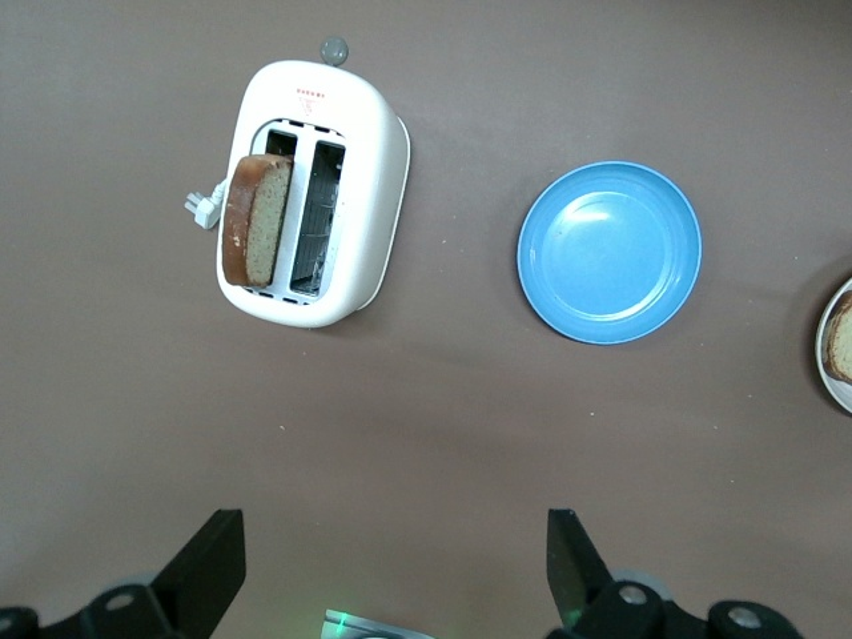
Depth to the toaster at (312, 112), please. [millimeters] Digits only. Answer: 417
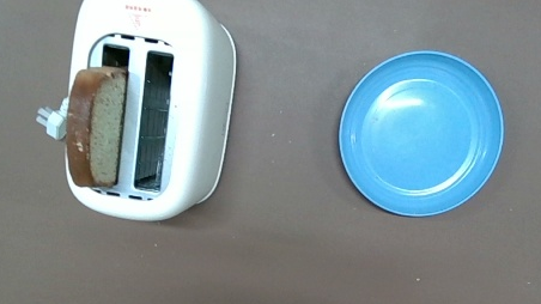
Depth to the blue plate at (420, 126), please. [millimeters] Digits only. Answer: 572
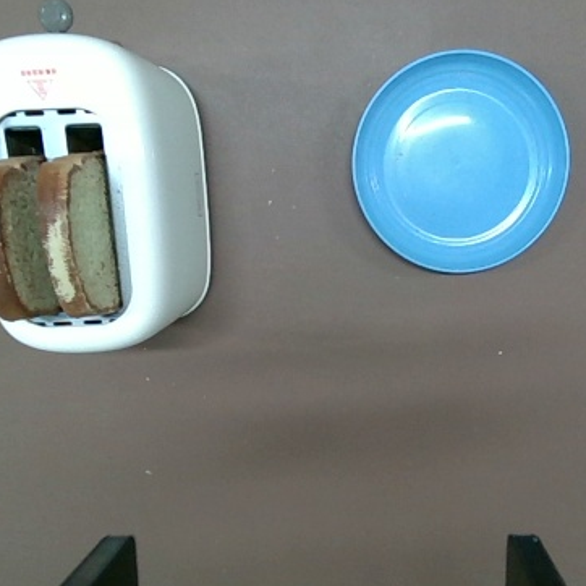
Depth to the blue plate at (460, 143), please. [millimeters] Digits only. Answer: 580
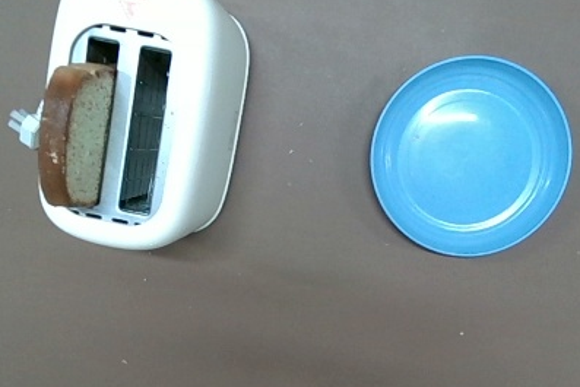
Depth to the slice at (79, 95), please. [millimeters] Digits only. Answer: 384
